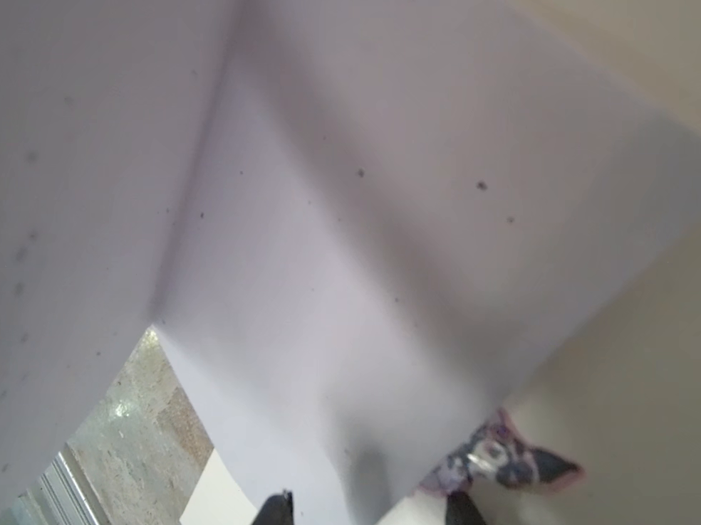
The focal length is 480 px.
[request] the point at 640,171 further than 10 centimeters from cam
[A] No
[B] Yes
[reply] [A]
